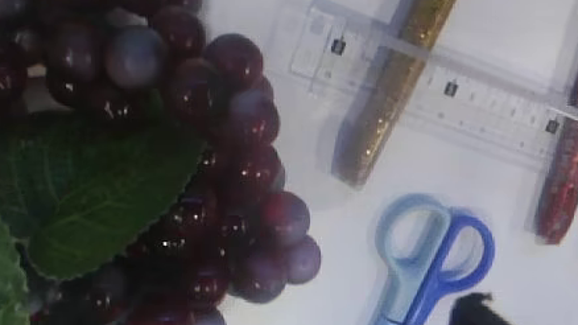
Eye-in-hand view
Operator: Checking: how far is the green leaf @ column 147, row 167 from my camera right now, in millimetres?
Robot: Depth: 185mm.
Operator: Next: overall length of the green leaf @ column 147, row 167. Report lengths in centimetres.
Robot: Approximately 5.2cm.
